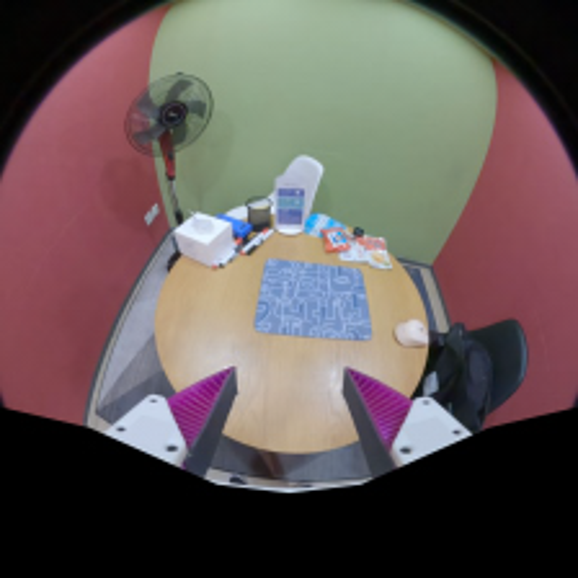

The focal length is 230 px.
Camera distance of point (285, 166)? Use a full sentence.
The camera is separated from point (285, 166) by 132.1 cm.
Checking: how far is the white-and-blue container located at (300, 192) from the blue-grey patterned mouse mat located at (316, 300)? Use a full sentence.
A straight line from the white-and-blue container located at (300, 192) to the blue-grey patterned mouse mat located at (316, 300) would be 34.5 cm long.
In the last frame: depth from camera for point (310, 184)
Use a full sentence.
Point (310, 184) is at a depth of 104.1 cm.
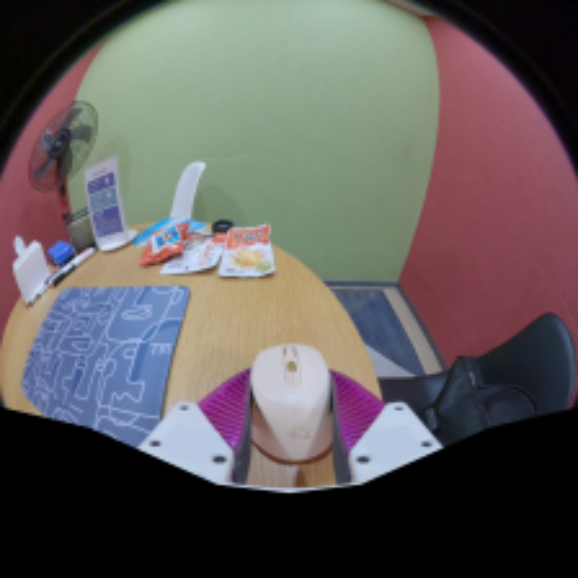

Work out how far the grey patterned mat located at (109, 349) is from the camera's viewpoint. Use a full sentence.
The depth at the grey patterned mat located at (109, 349) is 19.2 cm.
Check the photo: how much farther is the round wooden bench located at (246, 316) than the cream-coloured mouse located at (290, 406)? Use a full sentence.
Depth-wise, the round wooden bench located at (246, 316) exceeds the cream-coloured mouse located at (290, 406) by 15.4 cm.
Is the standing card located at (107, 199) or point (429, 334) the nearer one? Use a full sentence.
Out of the standing card located at (107, 199) and point (429, 334), closest to the camera is the standing card located at (107, 199).
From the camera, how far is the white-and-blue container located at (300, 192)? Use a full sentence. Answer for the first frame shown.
From where the picture was taken, the white-and-blue container located at (300, 192) is about 67.0 cm away.
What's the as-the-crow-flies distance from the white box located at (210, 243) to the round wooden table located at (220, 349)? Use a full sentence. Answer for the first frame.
A string stretched from the white box located at (210, 243) to the round wooden table located at (220, 349) would measure 28.9 cm.
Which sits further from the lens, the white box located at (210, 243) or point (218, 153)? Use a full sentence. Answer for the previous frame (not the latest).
When point (218, 153) and the white box located at (210, 243) are compared by camera distance, the farther is point (218, 153).
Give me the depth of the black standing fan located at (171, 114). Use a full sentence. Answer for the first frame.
Along the camera's viewing axis, the black standing fan located at (171, 114) is 63.7 cm out.
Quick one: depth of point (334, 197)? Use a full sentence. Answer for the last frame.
In camera coordinates, point (334, 197) has a depth of 114.9 cm.
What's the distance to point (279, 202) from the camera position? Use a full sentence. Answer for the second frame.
Point (279, 202) lies at roughly 114.9 cm from the camera.
